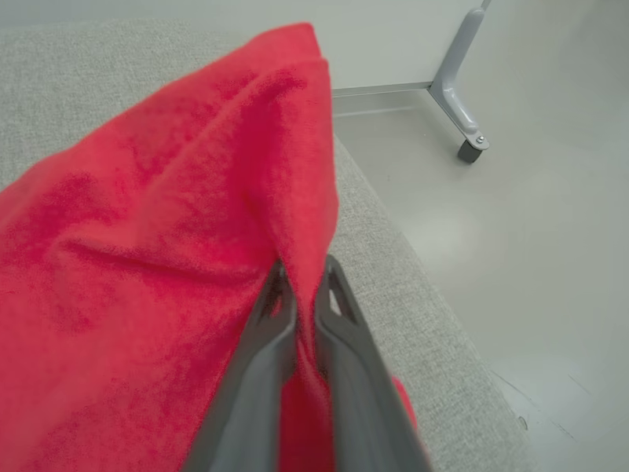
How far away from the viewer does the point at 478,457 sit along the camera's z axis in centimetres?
17.4

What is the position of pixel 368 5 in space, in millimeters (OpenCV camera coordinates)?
(96, -408, 686)

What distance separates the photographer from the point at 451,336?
0.207 metres

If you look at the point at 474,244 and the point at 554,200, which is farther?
the point at 554,200

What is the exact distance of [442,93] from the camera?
0.875 m

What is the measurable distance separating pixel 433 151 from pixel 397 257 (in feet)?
2.154

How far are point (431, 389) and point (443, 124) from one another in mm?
798

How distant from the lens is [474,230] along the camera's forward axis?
2.251 feet

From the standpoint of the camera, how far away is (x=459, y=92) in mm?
969

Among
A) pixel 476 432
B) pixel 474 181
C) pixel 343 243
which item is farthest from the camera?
pixel 474 181

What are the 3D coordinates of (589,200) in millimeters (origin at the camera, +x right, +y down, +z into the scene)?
(510, -66, 741)

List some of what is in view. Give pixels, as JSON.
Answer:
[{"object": "red garment", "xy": [102, 285]}, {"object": "wheeled metal leg", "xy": [460, 104]}]

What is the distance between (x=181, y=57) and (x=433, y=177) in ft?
1.961

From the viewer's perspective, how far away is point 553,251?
65.0cm

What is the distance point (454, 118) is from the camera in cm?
85.4

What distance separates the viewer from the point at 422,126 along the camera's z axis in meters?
0.867

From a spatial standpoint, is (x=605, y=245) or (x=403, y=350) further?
(x=605, y=245)

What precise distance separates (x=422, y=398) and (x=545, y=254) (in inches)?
22.33
